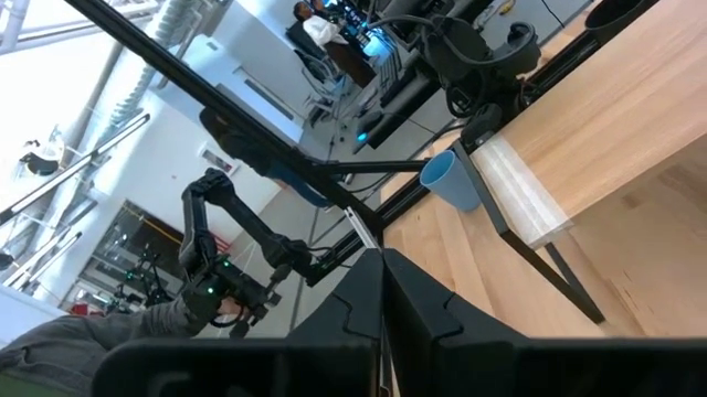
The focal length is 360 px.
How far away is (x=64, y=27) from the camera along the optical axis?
10.541 ft

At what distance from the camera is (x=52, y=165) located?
392.7 centimetres

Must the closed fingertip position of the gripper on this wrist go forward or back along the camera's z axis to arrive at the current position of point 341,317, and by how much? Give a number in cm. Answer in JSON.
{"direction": "back", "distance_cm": 4.4}

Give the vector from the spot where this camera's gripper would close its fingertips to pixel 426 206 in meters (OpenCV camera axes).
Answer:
(0.155, -0.005, 0.676)

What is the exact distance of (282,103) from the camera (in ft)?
16.911

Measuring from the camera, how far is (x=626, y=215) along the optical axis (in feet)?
1.407

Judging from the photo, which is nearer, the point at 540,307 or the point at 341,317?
the point at 341,317

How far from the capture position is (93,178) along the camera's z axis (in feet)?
15.106

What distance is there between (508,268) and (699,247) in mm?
207

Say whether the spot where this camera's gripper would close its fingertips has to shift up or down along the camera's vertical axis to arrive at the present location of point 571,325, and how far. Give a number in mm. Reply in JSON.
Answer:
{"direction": "down", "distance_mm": 123}

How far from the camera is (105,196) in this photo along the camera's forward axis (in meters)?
4.726

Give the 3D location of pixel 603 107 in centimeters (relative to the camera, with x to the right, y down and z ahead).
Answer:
(25.3, -9.4, 35.5)

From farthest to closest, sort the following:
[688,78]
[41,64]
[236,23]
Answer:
[236,23] > [41,64] > [688,78]

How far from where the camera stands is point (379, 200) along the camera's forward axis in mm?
932

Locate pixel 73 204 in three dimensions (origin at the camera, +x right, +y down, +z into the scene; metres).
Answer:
(-3.556, 0.050, 4.531)

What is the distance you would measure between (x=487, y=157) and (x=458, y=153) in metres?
0.036

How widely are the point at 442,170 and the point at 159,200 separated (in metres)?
5.079

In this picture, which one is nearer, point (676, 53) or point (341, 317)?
point (341, 317)

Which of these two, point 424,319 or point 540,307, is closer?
point 424,319

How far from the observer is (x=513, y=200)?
37.4cm

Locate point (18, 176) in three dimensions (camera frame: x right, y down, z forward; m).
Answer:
(-3.421, -0.244, 3.637)

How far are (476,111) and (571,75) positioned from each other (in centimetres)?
12.1

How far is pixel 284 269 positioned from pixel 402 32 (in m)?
0.645

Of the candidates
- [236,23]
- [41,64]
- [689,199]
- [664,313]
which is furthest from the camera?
[236,23]

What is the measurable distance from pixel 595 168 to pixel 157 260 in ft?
18.119

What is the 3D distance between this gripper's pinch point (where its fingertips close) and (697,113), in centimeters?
32.2

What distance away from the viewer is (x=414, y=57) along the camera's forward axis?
3.603 feet
